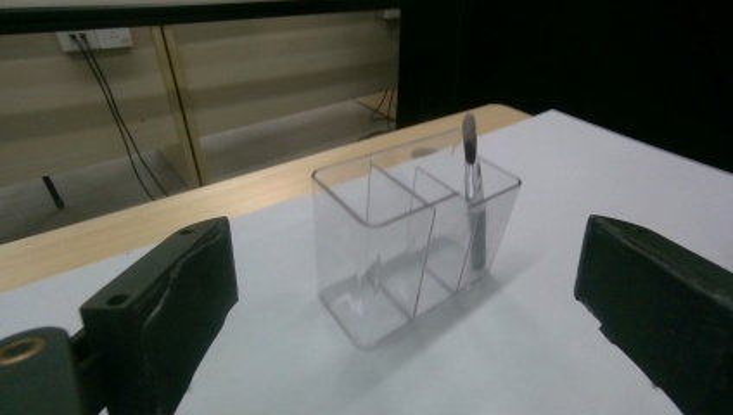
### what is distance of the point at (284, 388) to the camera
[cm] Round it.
21 cm.

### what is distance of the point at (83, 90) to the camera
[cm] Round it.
108 cm.

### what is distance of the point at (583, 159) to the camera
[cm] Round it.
46 cm.

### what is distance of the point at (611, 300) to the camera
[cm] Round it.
8 cm.

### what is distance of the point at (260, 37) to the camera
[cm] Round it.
134 cm.

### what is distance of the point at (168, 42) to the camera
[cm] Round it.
117 cm.

